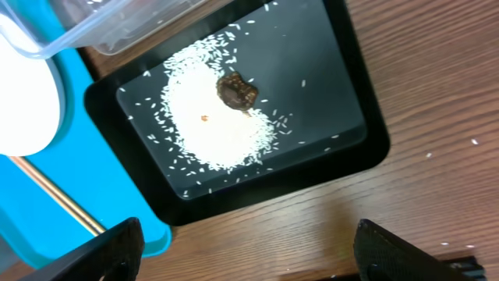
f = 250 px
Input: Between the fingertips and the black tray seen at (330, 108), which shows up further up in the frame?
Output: the black tray seen at (330, 108)
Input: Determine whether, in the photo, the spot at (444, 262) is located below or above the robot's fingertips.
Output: below
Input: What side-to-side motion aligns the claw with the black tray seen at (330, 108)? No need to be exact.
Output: 9 cm right
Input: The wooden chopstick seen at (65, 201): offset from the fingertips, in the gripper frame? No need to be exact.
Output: 27 cm left, then 17 cm down, then 23 cm forward
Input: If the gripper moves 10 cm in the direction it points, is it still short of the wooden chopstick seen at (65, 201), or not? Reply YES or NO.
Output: YES
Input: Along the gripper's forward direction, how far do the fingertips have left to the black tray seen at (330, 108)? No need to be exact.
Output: approximately 18 cm
